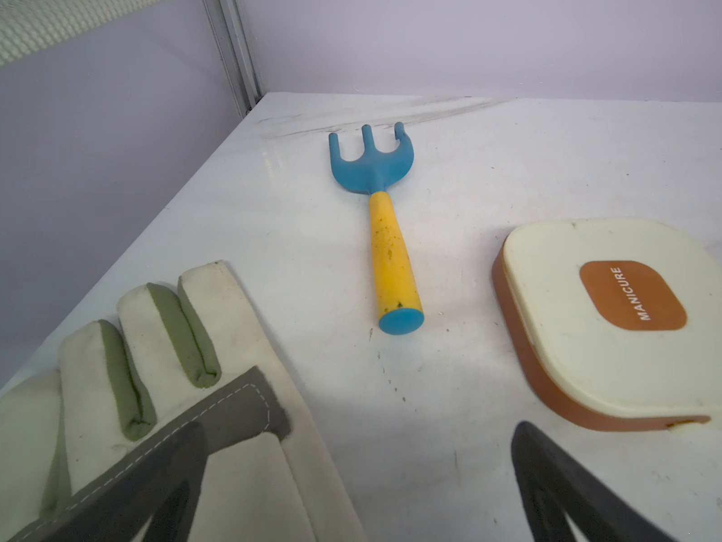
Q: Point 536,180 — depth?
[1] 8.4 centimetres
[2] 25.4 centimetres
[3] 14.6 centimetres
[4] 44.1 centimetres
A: 2
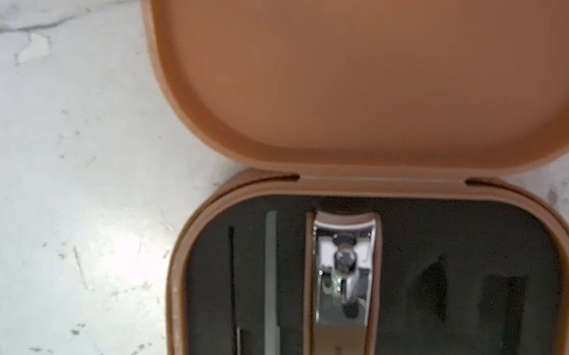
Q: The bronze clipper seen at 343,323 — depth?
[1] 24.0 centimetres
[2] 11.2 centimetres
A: 2
